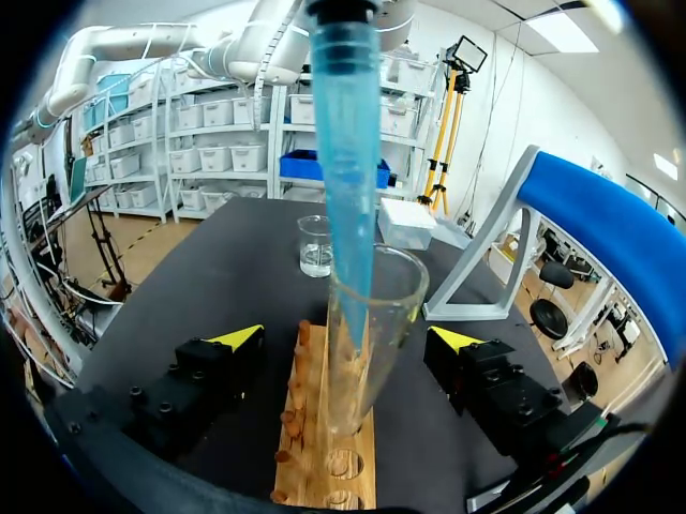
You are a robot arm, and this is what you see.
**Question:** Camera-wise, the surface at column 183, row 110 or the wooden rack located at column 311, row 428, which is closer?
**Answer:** The wooden rack located at column 311, row 428 is nearer.

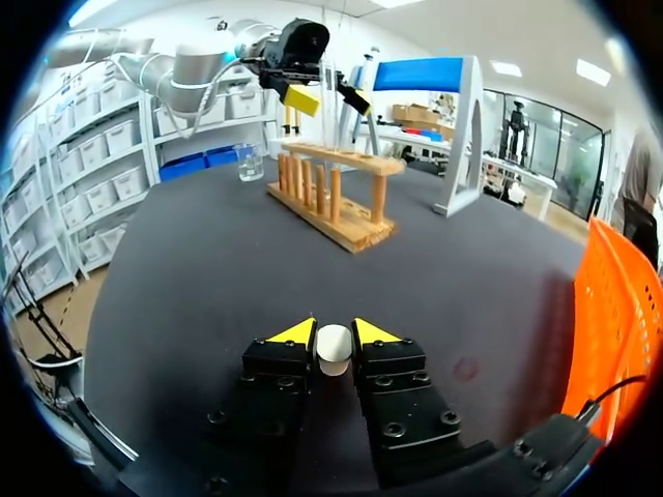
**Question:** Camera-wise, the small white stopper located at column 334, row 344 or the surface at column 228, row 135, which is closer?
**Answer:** The small white stopper located at column 334, row 344 is nearer.

